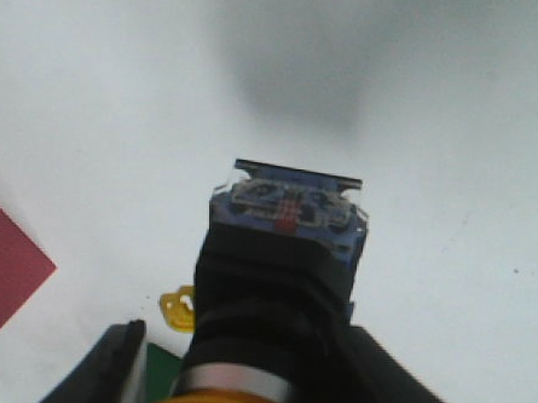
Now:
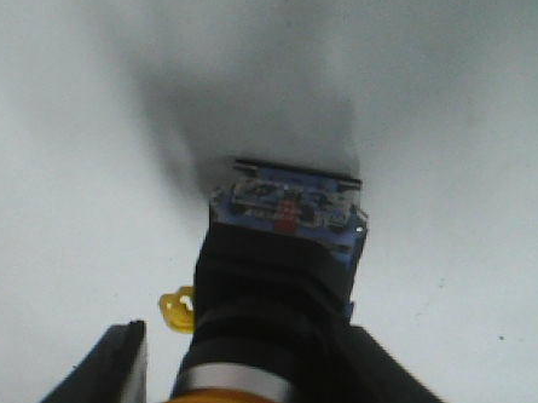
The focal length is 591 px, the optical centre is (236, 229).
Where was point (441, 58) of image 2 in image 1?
[469, 23]
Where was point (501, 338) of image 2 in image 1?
[515, 271]
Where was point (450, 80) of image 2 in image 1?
[475, 41]
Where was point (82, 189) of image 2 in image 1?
[173, 134]
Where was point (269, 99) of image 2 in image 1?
[330, 57]
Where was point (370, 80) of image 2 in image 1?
[412, 41]
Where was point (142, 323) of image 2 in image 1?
on the gripper
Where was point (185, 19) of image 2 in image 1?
out of view
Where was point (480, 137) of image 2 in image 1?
[499, 89]
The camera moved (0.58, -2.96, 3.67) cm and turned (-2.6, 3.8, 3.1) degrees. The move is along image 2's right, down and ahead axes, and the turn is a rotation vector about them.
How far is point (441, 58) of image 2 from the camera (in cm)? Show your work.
Same point in image 1: (469, 23)
Lens distortion: small
With the camera's turn undone = (469, 23) rotated by (2.6, -3.8, -3.1) degrees = (416, -14)
Parallax in y = -14 − 58 = -72 px
Pixels from centre = -14 − 229 = -243 px
Depth = (focal length × move down − pixels from centre × move ahead) ÷ parallax = (591 × (-2.96) − (-243) × 3.67) ÷ (-72) = (-1749.36 − (-891.81)) ÷ (-72) = -857.55 ÷ (-72) = 11.9 cm
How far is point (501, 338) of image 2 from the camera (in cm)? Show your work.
Same point in image 1: (515, 271)
Lens distortion: small
With the camera's turn undone = (515, 271) rotated by (2.6, -3.8, -3.1) degrees = (469, 230)
Parallax in y = 230 − 338 = -108 px
Pixels from centre = 230 − 229 = 1 px
Depth = (focal length × move down − pixels from centre × move ahead) ÷ parallax = (591 × (-2.96) − 1 × 3.67) ÷ (-108) = (-1749.36 − 3.67) ÷ (-108) = -1753.03 ÷ (-108) = 16.2 cm
